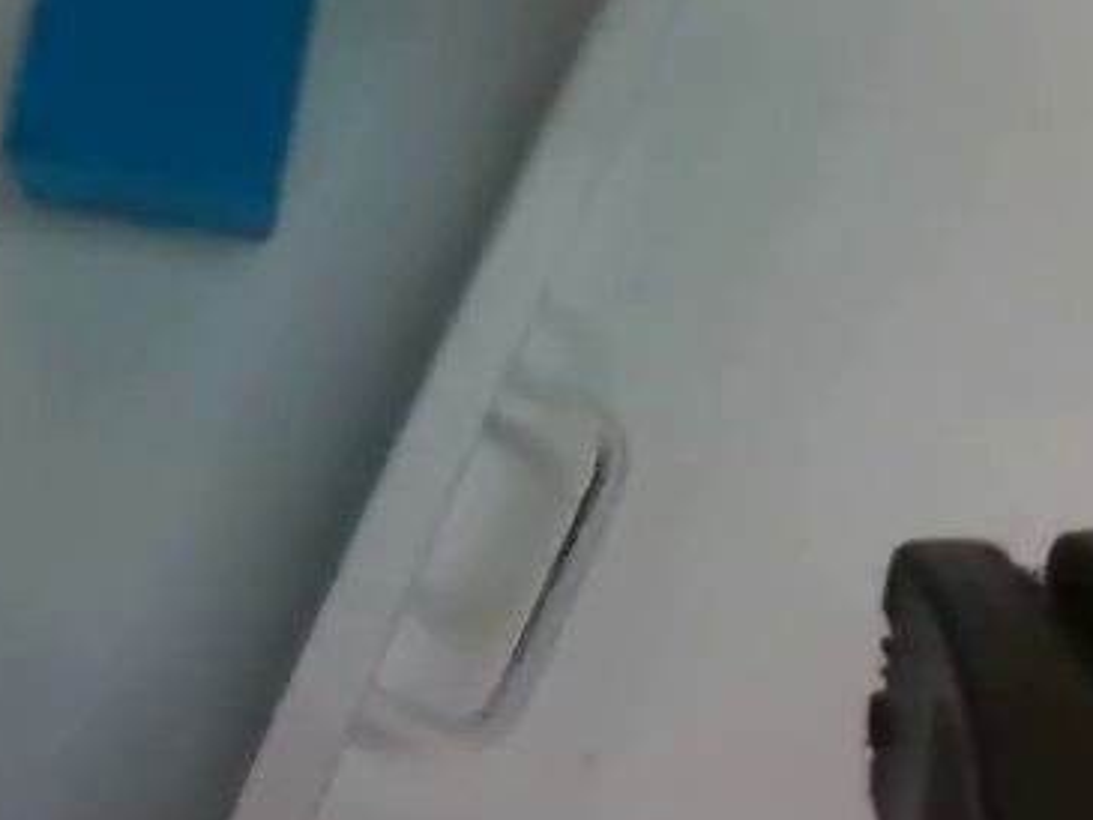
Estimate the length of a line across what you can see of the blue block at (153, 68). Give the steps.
Actual size ≈ 5.0 cm
Edge pixels: (23, 45), (300, 94)
Apparent size = √((300 - 23)² + (94 - 45)²) = 281 px
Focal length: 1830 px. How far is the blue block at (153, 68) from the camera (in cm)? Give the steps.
Depth = focal length · actual size / apparent size = 1830 · 5.0 / 281 = 32.6 cm
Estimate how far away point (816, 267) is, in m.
0.361
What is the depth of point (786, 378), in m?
0.356
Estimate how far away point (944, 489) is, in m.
0.347
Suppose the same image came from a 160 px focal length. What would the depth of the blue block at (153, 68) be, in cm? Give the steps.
Depth = focal length · actual size / apparent size = 160 · 5.0 / 281 = 2.8 cm
